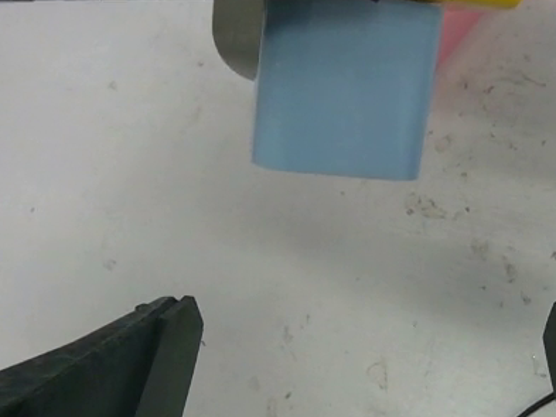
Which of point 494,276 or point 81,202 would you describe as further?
point 81,202

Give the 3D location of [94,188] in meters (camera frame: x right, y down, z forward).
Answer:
(-0.113, -0.012, 0.411)

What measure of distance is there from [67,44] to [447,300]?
33.6 centimetres

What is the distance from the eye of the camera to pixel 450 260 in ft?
0.89

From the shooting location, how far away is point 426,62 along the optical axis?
138 millimetres

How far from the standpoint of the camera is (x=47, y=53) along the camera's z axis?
1.562ft

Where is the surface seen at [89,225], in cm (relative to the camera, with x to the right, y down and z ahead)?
(-11.4, 1.1, 40.4)

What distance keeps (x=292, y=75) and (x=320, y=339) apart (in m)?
0.18

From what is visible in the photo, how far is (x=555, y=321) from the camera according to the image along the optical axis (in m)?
0.14

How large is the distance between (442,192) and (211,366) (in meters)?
0.15

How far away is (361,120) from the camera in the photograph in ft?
0.46

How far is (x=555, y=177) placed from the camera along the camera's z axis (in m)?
0.25

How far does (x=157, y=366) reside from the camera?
13.1 cm

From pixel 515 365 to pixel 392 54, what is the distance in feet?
0.53

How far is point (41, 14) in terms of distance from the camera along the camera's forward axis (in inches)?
19.35

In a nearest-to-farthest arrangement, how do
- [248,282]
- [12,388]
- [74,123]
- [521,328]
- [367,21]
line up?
[12,388], [367,21], [521,328], [248,282], [74,123]

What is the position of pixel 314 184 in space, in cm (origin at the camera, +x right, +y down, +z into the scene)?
(2.0, -1.2, 32.1)

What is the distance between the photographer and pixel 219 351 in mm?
327

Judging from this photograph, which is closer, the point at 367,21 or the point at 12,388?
the point at 12,388

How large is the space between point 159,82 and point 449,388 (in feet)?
0.85

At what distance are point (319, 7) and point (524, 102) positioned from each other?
17.0cm

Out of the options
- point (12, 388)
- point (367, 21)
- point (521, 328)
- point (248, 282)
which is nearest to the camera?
point (12, 388)

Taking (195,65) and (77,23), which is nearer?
(195,65)
